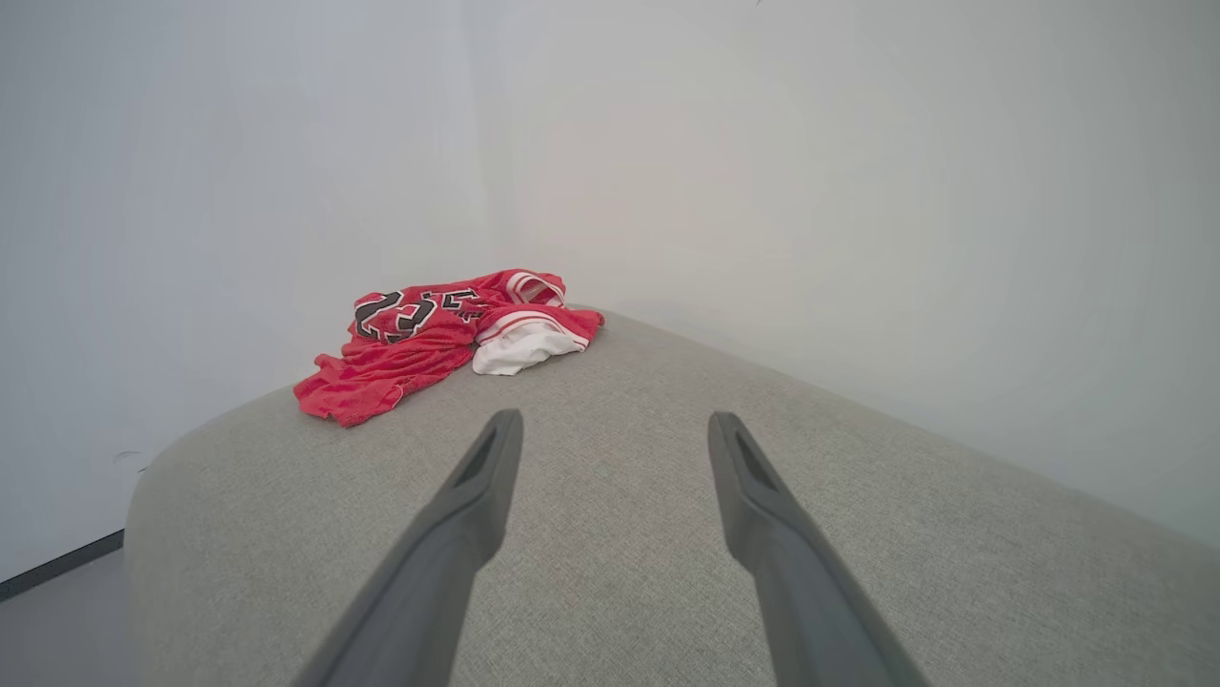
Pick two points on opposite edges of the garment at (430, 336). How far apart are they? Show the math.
True span ≈ 27.2 cm
Endpoints: (312, 375), (564, 294)
Apparent span = √((564 - 312)² + (375 - 294)²) = 265 px
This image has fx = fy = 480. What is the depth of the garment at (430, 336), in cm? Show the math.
Distance = focal length · true span / apparent span = 480 · 27.2 / 265 = 49.3 cm
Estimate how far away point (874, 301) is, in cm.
51.0
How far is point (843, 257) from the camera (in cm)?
51.6
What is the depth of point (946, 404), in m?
0.492
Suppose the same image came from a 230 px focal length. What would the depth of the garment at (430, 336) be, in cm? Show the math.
Distance = focal length · true span / apparent span = 230 · 27.2 / 265 = 23.6 cm
